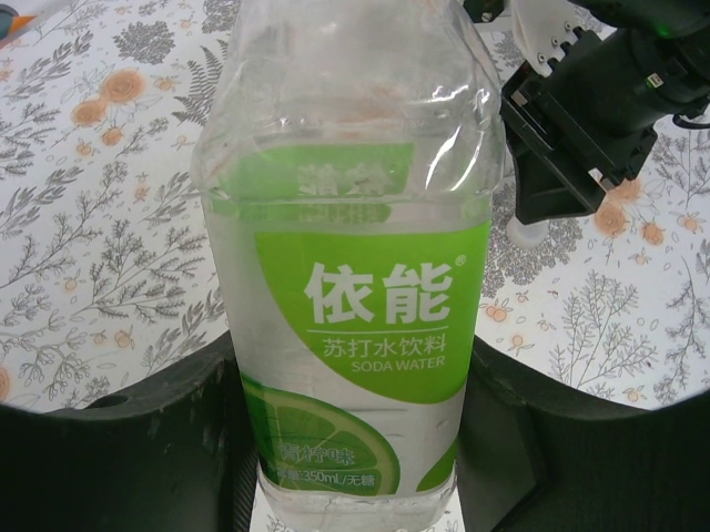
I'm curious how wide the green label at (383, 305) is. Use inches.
I'd estimate 1.4 in.
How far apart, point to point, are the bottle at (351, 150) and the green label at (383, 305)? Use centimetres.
Around 2.7 cm.
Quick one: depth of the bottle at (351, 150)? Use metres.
Its depth is about 0.068 m.
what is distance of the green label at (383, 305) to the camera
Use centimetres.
Close to 7.6 cm.
